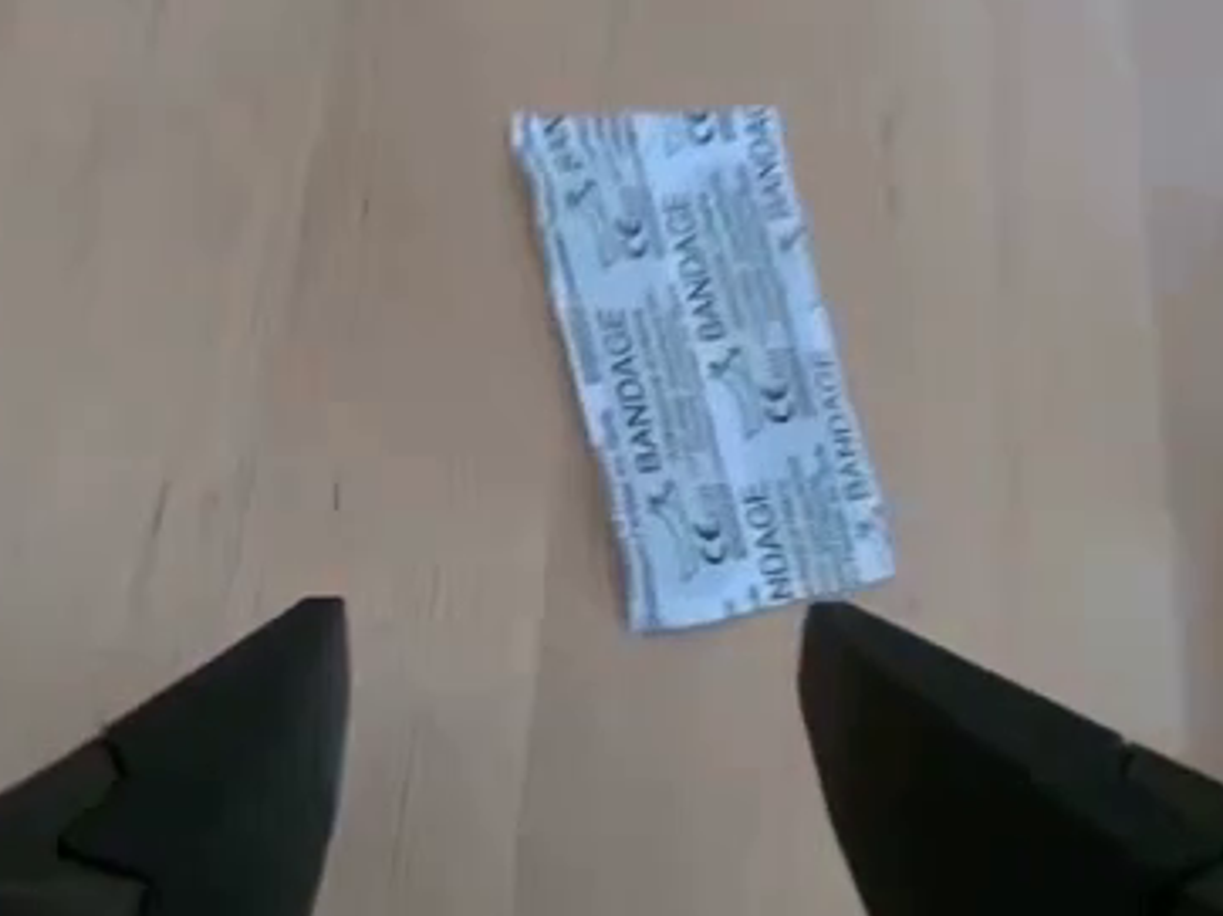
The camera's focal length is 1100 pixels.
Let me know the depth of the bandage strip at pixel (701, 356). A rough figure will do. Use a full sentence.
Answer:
The bandage strip at pixel (701, 356) is at a depth of 19 cm.
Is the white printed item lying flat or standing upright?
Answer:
Lying flat
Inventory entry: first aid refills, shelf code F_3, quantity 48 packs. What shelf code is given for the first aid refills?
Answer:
The shelf code is F_3.
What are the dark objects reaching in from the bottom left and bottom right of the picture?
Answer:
They are the two fingers of a gripper.
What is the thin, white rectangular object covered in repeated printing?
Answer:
It is a bandage in a paper wrapper.
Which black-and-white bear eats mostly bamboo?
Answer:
The giant panda eats mostly bamboo.
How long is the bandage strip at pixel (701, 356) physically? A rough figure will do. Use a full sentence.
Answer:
Tip to tip, the bandage strip at pixel (701, 356) measures about 9 cm.
